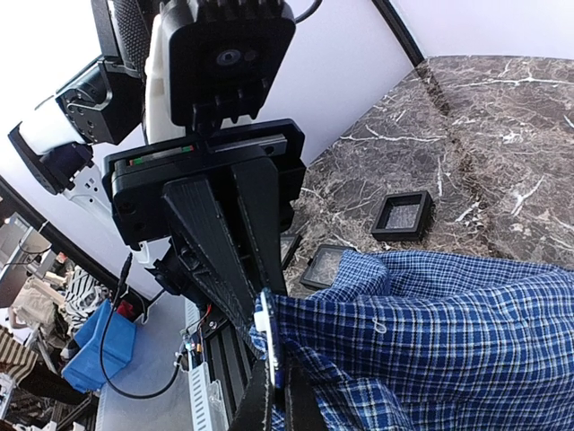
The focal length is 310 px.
Is the surface at <334, 390> in excess of 200 mm from the lens?
[a] Yes
[b] No
b
Is the surface at <382, 372> in excess of 70 mm from the lens?
[a] No
[b] Yes
b
Is the surface at <481, 225> in excess of 140 mm from the lens?
[a] No
[b] Yes
b
Is the surface at <307, 105> in excess of 400 mm from the lens?
[a] No
[b] Yes
b
Is the surface at <147, 379> in excess of 400 mm from the lens?
[a] Yes
[b] No
a
Is the surface at <343, 139> in excess of 1000 mm from the lens?
[a] Yes
[b] No
b
From where this photo was taken, how far away is the surface at <130, 183>?
[a] 114 mm
[b] 497 mm
[c] 304 mm
[d] 187 mm
a
Compute the norm of the vector from the surface at <147, 379> to the surface at <343, 139>.
[a] 307 mm
[b] 672 mm
b
